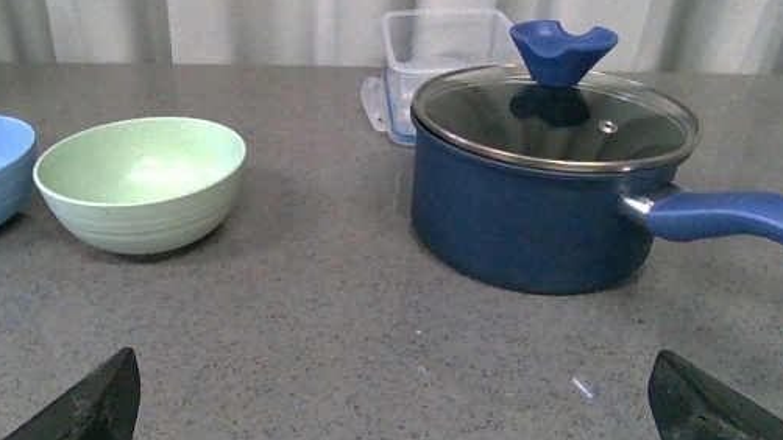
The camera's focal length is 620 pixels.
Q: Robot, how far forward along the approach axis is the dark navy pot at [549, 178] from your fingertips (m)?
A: ~0.215 m
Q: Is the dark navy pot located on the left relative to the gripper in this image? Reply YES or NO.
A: NO
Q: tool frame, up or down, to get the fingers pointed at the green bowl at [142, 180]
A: down
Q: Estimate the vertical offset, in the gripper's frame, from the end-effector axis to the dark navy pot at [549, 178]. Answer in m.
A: down 0.070 m
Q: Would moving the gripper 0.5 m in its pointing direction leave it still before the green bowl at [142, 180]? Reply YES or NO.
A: NO
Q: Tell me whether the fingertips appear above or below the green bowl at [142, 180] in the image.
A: below
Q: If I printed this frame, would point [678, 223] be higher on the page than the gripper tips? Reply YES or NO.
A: YES
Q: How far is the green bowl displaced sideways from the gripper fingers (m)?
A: left 0.149 m
